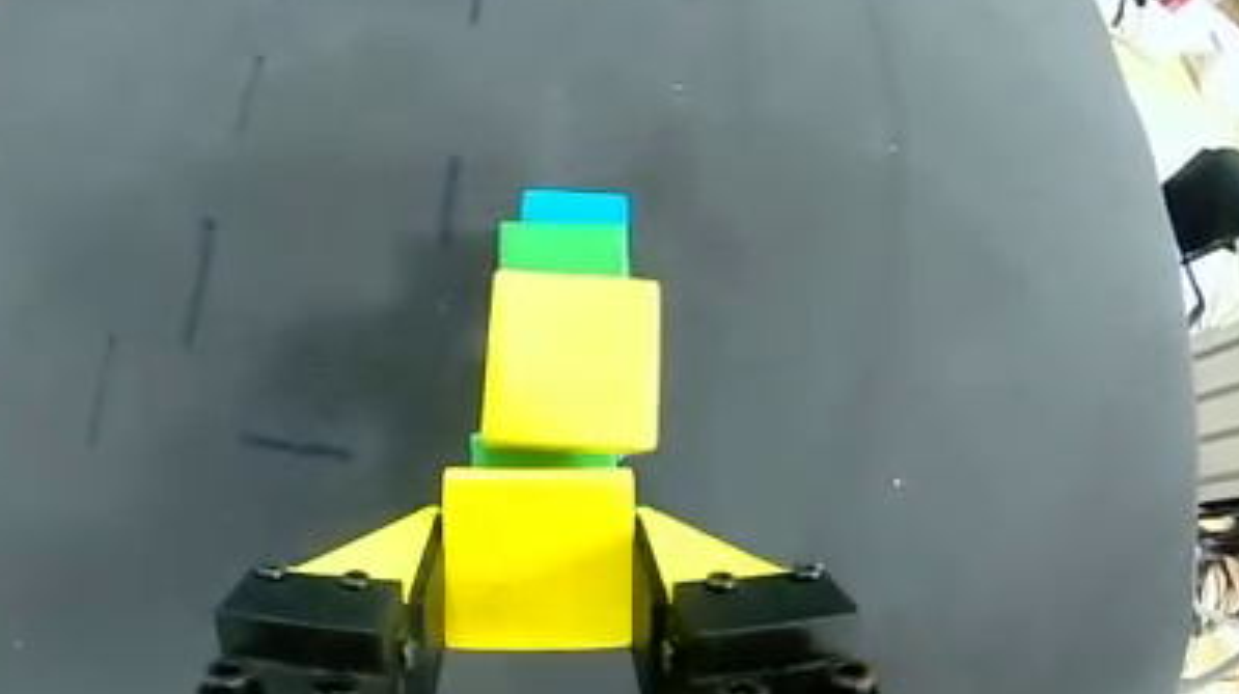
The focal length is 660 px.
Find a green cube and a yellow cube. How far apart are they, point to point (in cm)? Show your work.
Green cube: pixel (530, 247), depth: about 15.0 cm
Yellow cube: pixel (540, 536), depth: about 9.6 cm
Gap across the image: about 4.7 cm
Depth gap = 15.0 - 9.6 = 5.4 cm
Straight-line distance = sqrt(gap across the image^2 + depth gap^2) = sqrt(4.7^2 + 5.4^2) = 7.2 cm
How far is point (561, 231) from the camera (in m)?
0.153
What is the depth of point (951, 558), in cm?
18.3
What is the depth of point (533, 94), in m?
0.232
